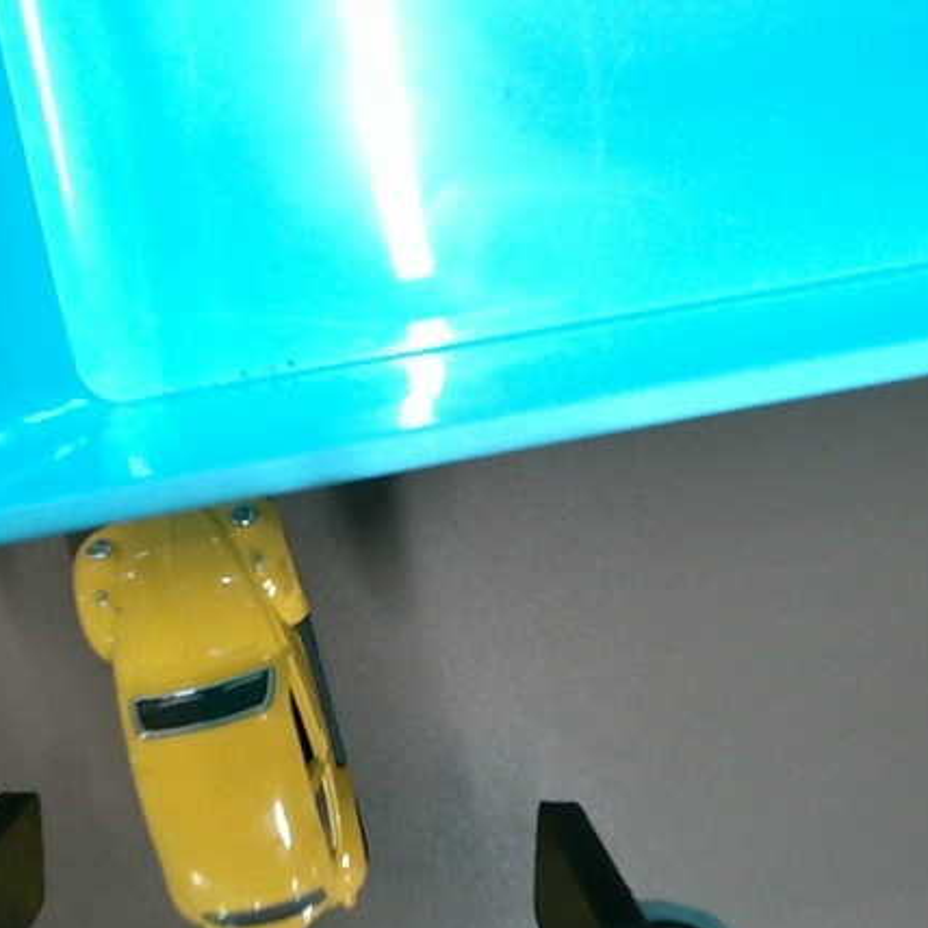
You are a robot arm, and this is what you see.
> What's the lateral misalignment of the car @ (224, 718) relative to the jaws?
I'd say 0.013 m left.
